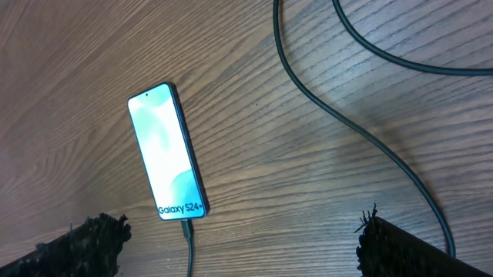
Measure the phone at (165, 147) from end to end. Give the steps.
Real size: about 15.8 cm
Edge pixels: (149, 88), (185, 218)
Size in pixels = sqrt((185 - 149)^2 + (218 - 88)^2) = 135 px
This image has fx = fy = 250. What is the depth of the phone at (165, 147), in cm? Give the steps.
Depth = focal length * real size / size in pixels = 250 * 15.8 / 135 = 29.3 cm
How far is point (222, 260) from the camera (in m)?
0.29
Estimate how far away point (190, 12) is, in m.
0.26
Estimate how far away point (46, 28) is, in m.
0.37
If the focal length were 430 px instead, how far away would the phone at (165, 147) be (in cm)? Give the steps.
Depth = focal length * real size / size in pixels = 430 * 15.8 / 135 = 50.3 cm
